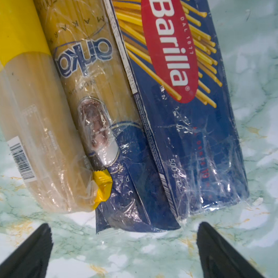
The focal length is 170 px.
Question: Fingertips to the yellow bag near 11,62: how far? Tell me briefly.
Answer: The yellow bag near 11,62 lies roughly 12.7 cm from the fingertips.

